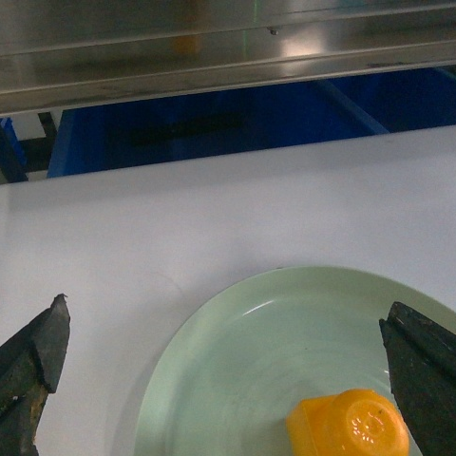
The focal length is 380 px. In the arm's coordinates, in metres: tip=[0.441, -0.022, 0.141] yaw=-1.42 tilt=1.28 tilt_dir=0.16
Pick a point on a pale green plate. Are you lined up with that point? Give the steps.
Pale green plate: pixel (256, 324)
Spot straight below the gripper: (219, 433)
Offset right in the image ≈ 0.023 m
Offset up in the image ≈ 0.052 m
Image right, in the arm's axes = (cos(yaw), sin(yaw)) = (cos(-1.42), sin(-1.42)) = (0.150, -0.989)
Image up, in the arm's axes = (-sin(yaw), cos(yaw)) = (0.989, 0.150)
Move = offset right × image right + offset up × image up = 0.023 × (0.150, -0.989) + 0.052 × (0.989, 0.150) = (0.055, -0.015) m
Goal = tip + move = (0.441, -0.022) + (0.055, -0.015) = (0.496, -0.037) m
Distance to move = √(0.055² + (-0.015)²) = 0.057 m
Lined up (within 0.02 m)? 0.057 ≥ 0.02, so no
